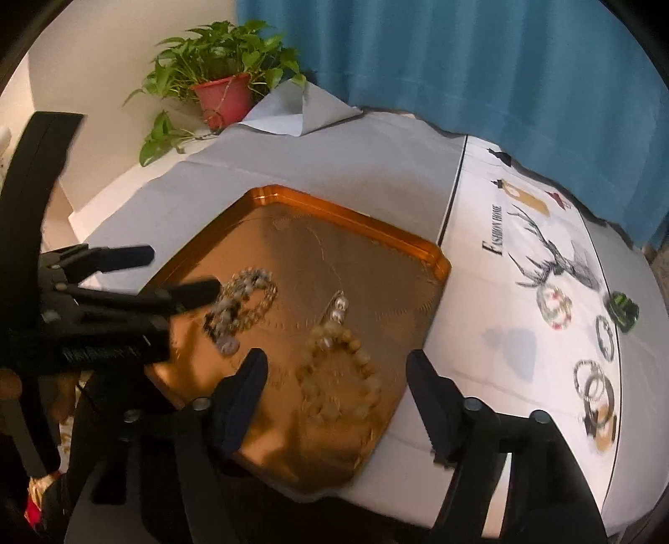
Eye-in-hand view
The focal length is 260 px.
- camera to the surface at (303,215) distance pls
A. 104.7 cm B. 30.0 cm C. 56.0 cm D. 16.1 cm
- B
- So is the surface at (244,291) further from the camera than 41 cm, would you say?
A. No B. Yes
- A
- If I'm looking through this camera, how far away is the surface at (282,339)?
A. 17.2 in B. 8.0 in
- B
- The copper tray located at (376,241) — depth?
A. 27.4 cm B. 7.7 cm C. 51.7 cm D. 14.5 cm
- A
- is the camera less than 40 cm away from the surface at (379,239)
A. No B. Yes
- B
